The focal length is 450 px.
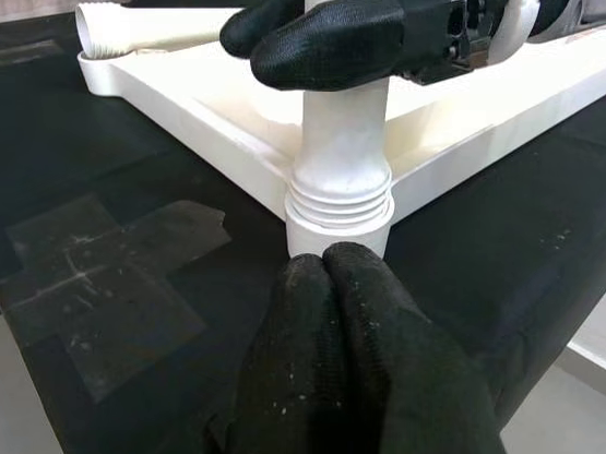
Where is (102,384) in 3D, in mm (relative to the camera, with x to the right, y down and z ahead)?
(-74, 58, 163)

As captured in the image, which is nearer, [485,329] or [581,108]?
[485,329]

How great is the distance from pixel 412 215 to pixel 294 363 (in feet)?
0.63

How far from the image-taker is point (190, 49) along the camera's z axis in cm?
39.7

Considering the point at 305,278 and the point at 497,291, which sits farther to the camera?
the point at 497,291

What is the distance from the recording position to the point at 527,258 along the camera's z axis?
22.3cm

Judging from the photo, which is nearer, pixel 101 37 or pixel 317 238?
pixel 317 238

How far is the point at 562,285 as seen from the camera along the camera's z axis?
214mm

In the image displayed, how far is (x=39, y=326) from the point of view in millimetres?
182

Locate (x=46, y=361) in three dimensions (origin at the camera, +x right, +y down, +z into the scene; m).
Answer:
(-0.098, 0.051, 0.169)

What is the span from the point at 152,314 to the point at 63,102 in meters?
0.26

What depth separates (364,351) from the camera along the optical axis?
0.212 ft

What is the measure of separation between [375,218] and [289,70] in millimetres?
77

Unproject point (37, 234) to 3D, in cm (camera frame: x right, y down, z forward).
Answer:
(-13.8, 0.4, 23.0)

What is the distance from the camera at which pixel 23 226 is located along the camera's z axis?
0.767 feet

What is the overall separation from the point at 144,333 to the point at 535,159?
26.4cm

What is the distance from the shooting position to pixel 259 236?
0.23 metres

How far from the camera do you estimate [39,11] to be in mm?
696

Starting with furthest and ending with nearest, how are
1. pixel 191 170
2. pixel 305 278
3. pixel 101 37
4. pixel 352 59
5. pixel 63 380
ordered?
pixel 101 37 → pixel 191 170 → pixel 63 380 → pixel 352 59 → pixel 305 278

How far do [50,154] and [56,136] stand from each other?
0.03 m

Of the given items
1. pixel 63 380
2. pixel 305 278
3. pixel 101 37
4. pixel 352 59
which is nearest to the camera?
pixel 305 278

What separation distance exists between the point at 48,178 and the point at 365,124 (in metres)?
0.21

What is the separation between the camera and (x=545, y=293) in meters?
0.21
